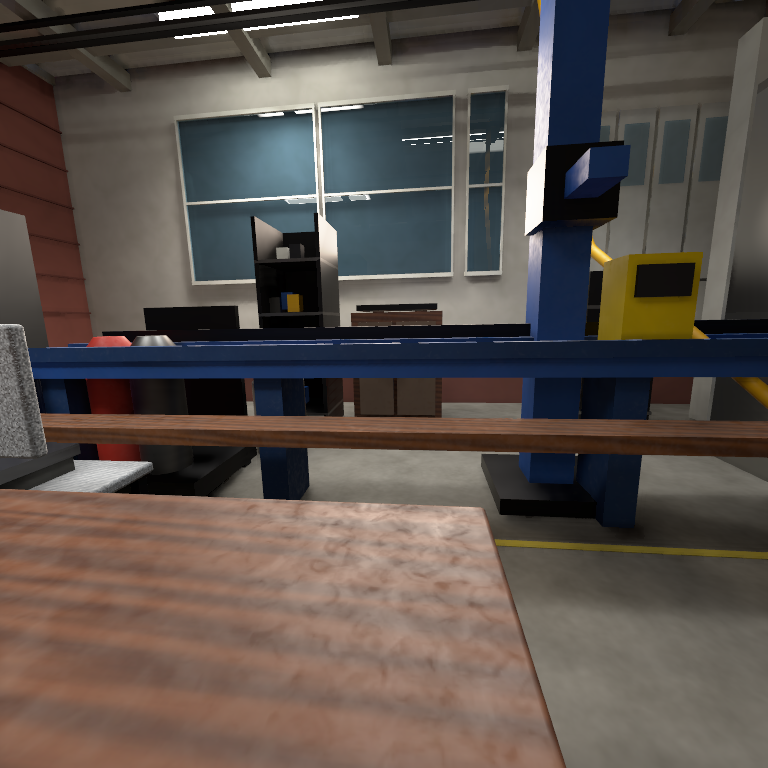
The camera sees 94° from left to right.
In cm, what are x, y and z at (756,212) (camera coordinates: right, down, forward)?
(257.5, -118.6, 247.3)

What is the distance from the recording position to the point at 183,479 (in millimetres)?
2197

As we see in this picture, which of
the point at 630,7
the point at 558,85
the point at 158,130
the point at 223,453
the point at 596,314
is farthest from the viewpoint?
the point at 158,130

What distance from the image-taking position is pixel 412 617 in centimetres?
43.6

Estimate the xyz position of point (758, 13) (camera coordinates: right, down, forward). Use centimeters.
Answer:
(397.9, -393.6, 380.1)

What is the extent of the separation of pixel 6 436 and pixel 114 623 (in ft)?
3.949

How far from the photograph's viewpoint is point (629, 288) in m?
1.713

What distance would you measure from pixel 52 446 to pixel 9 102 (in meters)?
5.429

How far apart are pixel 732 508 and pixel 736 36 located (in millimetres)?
5126

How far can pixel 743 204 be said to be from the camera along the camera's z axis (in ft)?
8.446

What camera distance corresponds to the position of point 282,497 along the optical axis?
6.925 feet

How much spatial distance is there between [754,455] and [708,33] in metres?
5.184

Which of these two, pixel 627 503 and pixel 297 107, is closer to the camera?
pixel 627 503

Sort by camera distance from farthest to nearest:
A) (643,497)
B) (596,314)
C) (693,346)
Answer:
(596,314) → (643,497) → (693,346)

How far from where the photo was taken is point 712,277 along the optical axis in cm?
360.4

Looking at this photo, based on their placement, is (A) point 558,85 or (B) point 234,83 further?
(B) point 234,83

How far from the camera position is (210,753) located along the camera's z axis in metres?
0.302

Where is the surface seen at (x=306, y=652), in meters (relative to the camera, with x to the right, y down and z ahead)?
(-0.085, 0.295, 0.393)

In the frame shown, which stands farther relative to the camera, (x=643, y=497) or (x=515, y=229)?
(x=515, y=229)

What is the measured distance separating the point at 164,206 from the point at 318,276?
3.142 meters

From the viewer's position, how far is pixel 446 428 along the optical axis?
1618 mm

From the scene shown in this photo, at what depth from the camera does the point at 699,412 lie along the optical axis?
3.775 meters

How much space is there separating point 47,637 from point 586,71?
9.024 ft
